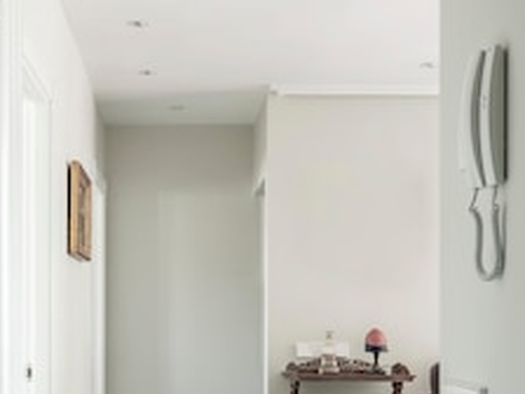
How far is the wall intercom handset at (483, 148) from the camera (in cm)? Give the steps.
Endpoints: (486, 46), (486, 282)
Actual size ≈ 38.1 cm
Apparent size = 282 − 46 = 236 px
Focal length ≈ 1080 px
Distance from the camera = focal length × actual size / apparent size = 1080 × 38.1 / 236 = 174.4 cm
